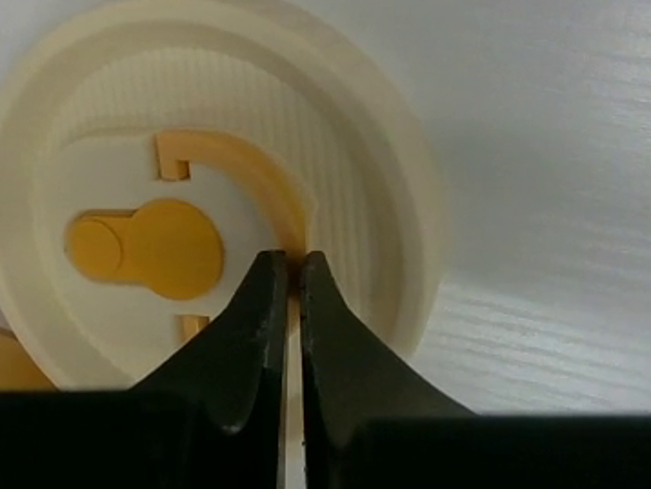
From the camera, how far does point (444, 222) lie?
0.162 m

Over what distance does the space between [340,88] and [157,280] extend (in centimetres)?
6.3

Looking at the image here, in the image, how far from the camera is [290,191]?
157 mm

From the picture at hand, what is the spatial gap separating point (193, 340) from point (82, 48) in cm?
9.1

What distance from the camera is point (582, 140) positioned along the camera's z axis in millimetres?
148

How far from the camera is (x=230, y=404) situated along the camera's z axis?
7.5 cm

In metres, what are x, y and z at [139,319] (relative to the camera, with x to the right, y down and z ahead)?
(-0.046, 0.018, 0.175)

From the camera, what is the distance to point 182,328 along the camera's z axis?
173 millimetres

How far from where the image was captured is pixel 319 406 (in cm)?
7.5

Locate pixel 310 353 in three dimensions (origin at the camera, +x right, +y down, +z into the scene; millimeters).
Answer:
(-2, 14, 94)

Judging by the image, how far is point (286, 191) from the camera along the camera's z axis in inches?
6.15

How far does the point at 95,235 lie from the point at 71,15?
55 mm

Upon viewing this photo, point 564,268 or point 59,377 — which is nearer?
point 564,268

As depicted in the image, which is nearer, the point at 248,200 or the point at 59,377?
the point at 248,200

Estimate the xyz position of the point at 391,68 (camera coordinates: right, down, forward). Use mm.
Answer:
(14, -38, 153)

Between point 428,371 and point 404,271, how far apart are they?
31 mm

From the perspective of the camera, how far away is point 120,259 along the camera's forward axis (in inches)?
6.54

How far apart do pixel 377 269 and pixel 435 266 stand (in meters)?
0.013

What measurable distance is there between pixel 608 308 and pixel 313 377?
0.317ft

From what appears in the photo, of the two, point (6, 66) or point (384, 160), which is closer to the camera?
point (384, 160)

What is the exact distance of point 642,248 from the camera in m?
0.153
